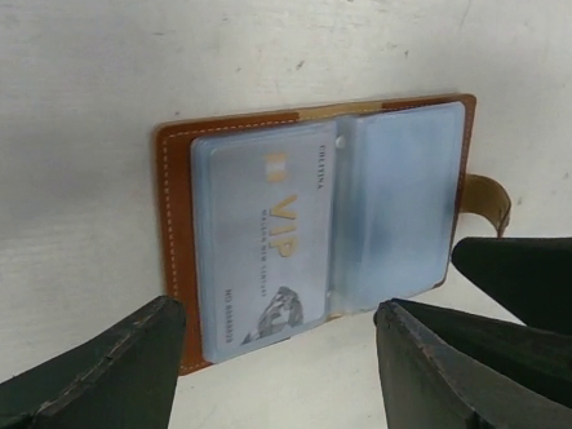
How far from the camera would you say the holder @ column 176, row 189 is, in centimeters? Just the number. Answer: 20.3
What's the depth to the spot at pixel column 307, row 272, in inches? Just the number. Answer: 9.5
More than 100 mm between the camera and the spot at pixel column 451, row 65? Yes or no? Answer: yes
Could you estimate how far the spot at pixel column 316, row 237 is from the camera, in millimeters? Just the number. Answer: 238
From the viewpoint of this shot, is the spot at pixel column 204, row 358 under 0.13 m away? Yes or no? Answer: no
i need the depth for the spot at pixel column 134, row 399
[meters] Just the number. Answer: 0.108
